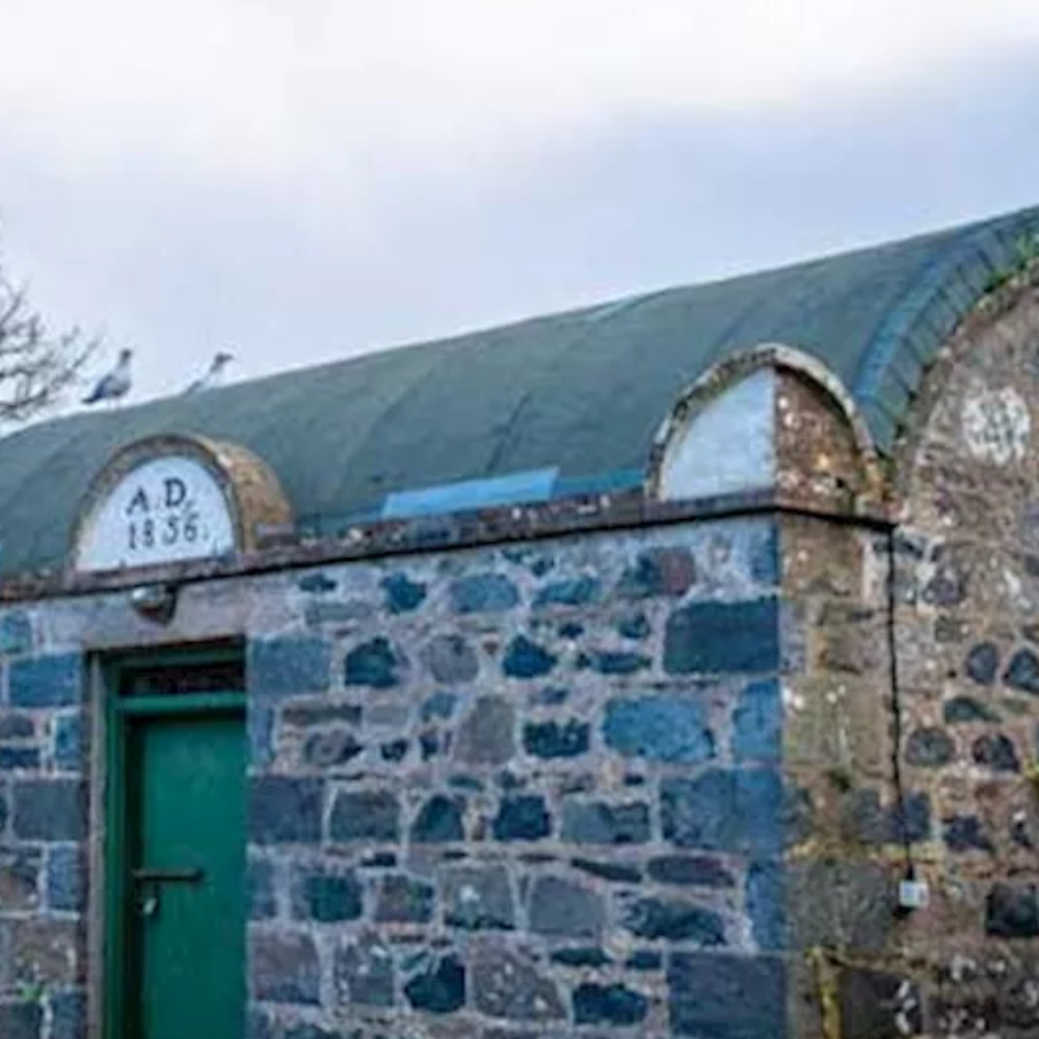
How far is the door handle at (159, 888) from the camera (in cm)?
950.0
